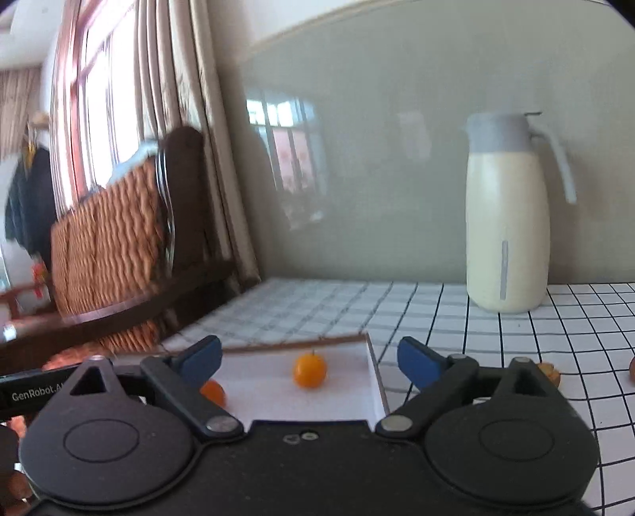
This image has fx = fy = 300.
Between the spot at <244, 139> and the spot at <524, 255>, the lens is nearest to the spot at <524, 255>.
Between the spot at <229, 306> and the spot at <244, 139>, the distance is 15.1 in.
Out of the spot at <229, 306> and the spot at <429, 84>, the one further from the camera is the spot at <229, 306>.
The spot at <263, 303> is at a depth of 21.3 in.
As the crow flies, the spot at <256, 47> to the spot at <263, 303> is 22.9 in.
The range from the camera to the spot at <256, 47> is 21.2 in.
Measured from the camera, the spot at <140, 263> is 23.8 in away.
